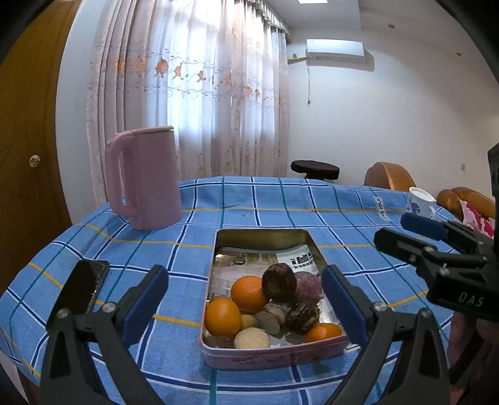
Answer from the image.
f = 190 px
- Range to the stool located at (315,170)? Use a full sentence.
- The distance from the camera to the stool located at (315,170) is 79.5 inches.
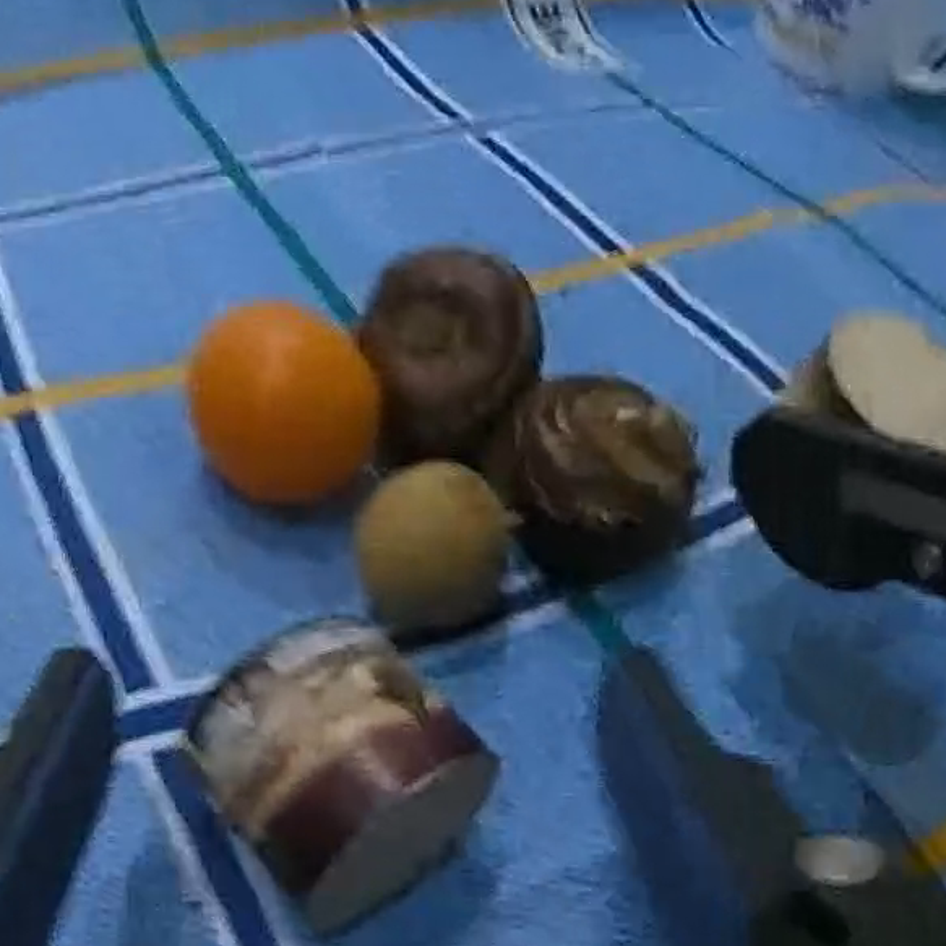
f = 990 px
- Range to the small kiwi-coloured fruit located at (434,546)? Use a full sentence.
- The distance from the camera to the small kiwi-coloured fruit located at (434,546) is 6.2 inches.
